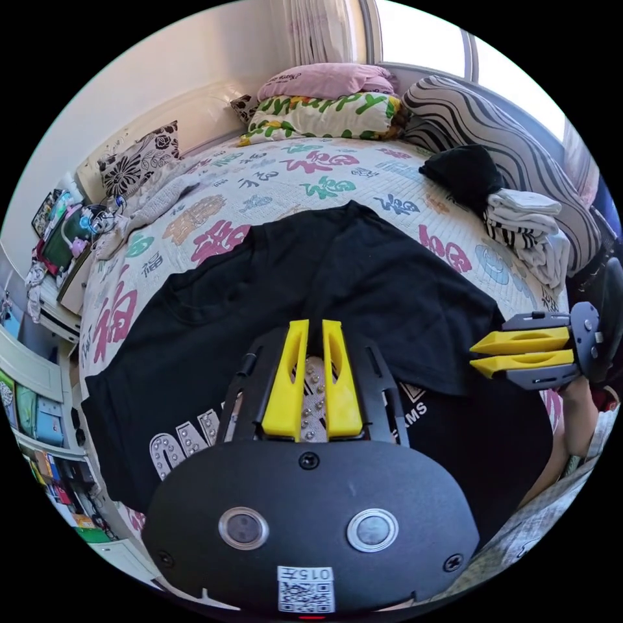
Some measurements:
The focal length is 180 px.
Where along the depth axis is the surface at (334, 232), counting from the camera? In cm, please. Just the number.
27.5
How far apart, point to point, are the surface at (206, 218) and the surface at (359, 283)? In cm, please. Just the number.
41.0
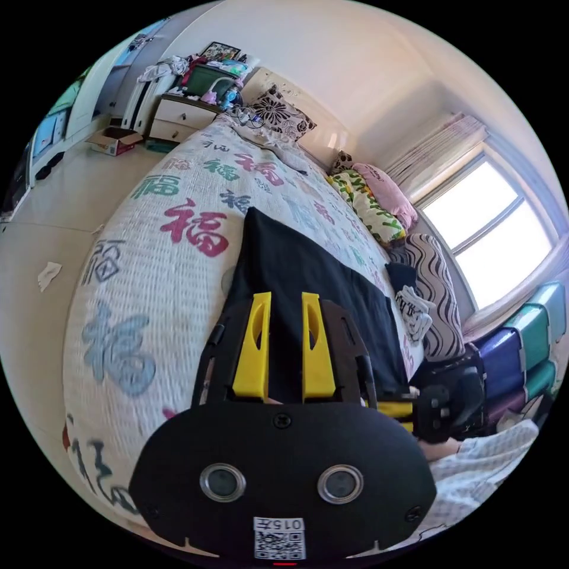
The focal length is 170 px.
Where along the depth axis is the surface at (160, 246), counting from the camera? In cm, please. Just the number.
19.3
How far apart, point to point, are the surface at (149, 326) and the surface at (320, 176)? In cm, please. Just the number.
164.7
